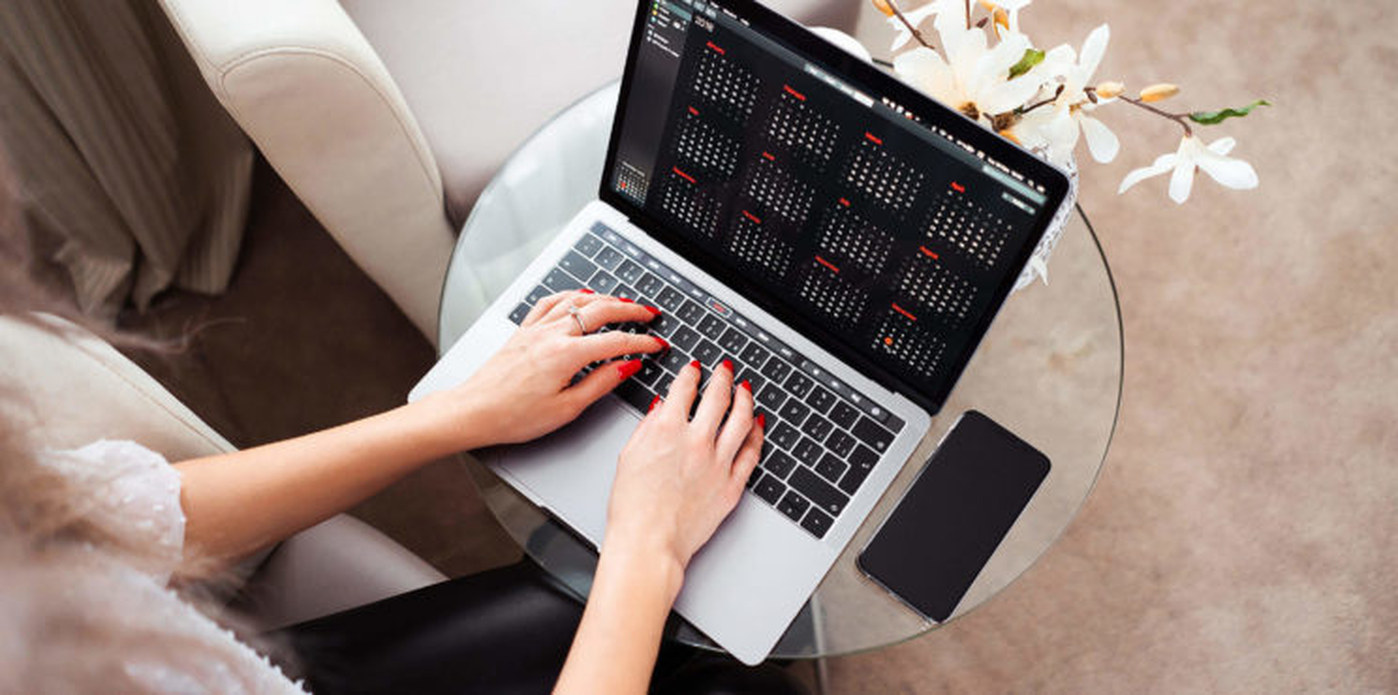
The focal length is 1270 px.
What depth does the camera see the round glass tabletop at 1002,382 at? Use centimetres. Answer in a sentence.

The round glass tabletop at 1002,382 sits 98.6 cm from the camera.

At what distance from the camera does the black smartphone at 953,515 appear? Use centimetres. Answer in a sentence.

The range from the camera to the black smartphone at 953,515 is 89.8 cm.

Range to the laptop keyboard at 776,376? Use centimetres. Answer in a sentence.

Looking through the camera, the laptop keyboard at 776,376 is about 90.4 cm away.

If I'm looking through this camera, how far away is the spot at pixel 15,333? Use centimetres. Answer in a sentence.

Judging by eye, the spot at pixel 15,333 is 72.8 cm from the camera.

Give me the depth of the spot at pixel 914,277. Use centimetres. Answer in a sentence.

The camera sees the spot at pixel 914,277 at a depth of 83.8 cm.

